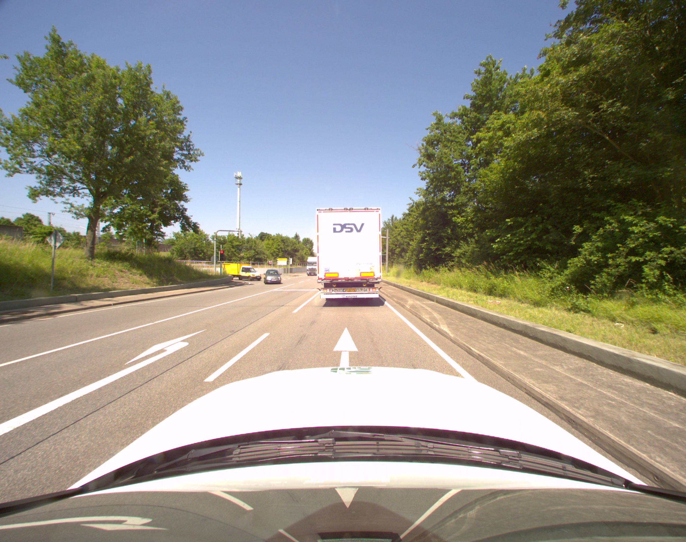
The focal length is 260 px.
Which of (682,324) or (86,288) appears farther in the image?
(86,288)

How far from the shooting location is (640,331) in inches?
179

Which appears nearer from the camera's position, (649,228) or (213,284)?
(649,228)

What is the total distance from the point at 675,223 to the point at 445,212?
497 inches

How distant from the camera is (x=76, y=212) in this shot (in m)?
15.8

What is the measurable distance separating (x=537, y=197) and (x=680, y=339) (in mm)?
6499

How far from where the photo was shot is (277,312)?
925 cm

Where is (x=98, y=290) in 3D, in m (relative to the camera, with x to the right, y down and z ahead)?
(-12.35, 1.05, 12.73)

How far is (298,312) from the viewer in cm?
902

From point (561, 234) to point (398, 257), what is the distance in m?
25.5

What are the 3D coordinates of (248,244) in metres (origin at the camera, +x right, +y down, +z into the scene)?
(-23.98, -5.81, 61.71)

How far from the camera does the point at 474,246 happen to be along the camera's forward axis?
1385 centimetres

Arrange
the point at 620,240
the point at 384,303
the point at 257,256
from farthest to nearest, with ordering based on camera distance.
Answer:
1. the point at 257,256
2. the point at 384,303
3. the point at 620,240

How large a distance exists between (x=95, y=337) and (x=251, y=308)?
4.59 meters

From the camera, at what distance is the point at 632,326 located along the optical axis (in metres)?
4.86

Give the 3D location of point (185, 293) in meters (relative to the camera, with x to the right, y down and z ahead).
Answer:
(-9.96, 1.44, 15.76)

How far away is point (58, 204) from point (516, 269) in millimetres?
24126

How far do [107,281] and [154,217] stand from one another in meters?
12.8

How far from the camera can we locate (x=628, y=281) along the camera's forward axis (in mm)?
5047

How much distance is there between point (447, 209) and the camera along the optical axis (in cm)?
1724

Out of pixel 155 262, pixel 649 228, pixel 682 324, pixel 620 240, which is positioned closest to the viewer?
pixel 682 324

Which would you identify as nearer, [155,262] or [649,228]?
[649,228]

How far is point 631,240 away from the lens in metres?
5.57
